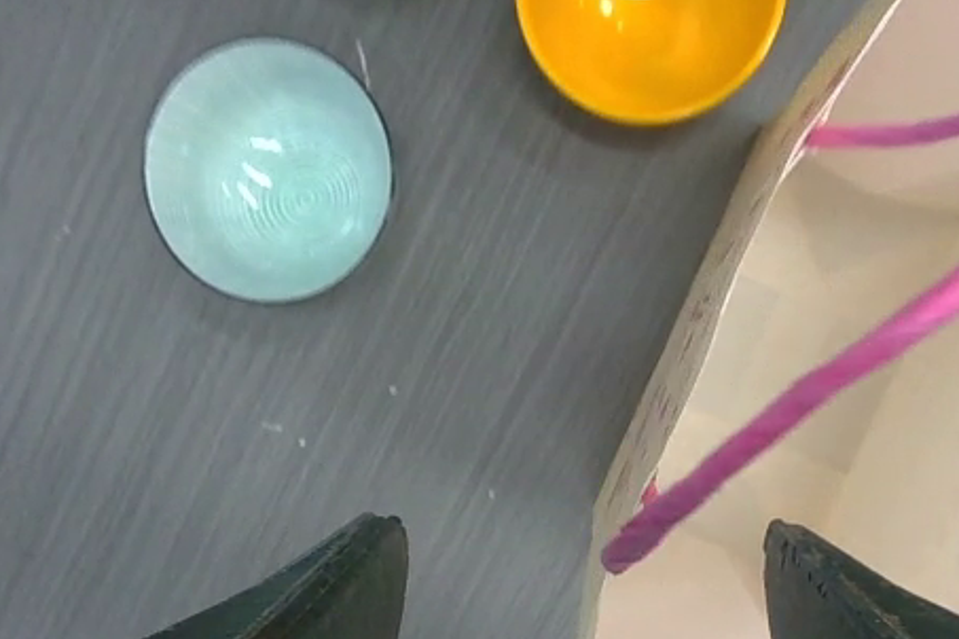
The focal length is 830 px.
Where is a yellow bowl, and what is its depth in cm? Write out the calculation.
Pixel: (648, 15)
Edge pixels: (519, 22), (780, 22)
Span in pixels = 780 - 519 = 261 px
Actual span ≈ 10.7 cm
Depth = focal length × actual span / span in pixels = 830 × 10.7 / 261 = 34.0 cm
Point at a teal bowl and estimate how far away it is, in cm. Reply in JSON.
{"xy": [267, 157], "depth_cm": 39.7}
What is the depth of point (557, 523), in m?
0.430
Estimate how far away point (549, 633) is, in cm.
43.8
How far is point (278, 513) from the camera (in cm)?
43.6
